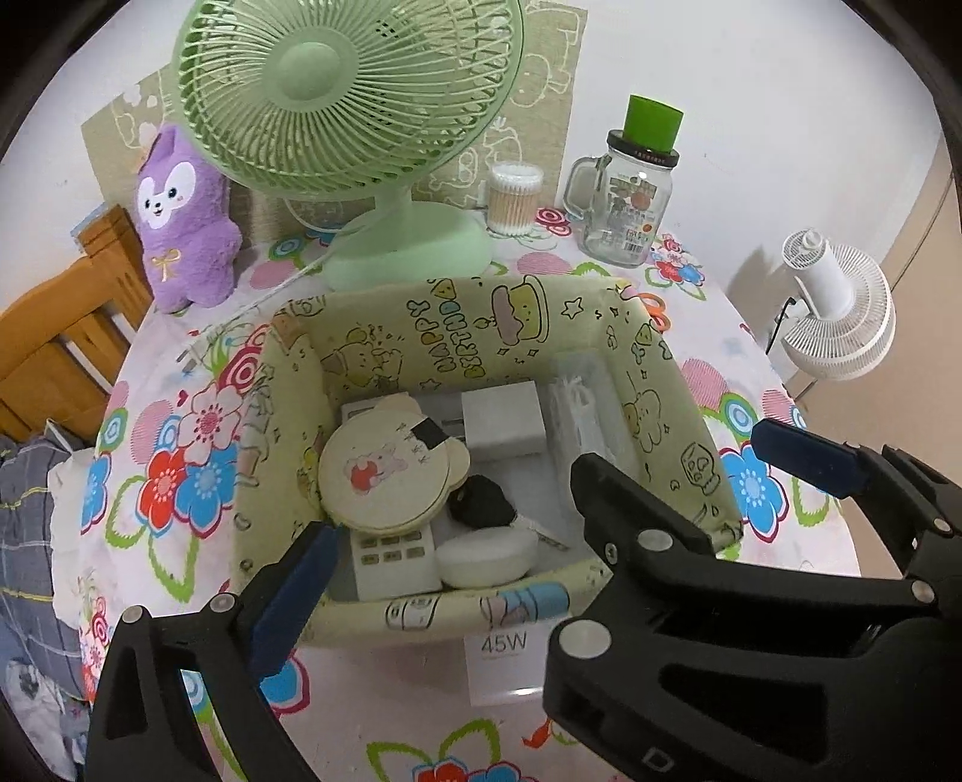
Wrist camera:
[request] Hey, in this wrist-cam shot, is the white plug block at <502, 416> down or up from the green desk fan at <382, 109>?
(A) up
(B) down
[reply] B
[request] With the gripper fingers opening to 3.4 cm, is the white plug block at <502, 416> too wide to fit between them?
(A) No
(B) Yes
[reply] B
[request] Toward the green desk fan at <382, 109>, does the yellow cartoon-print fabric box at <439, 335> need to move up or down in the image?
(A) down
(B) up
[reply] B
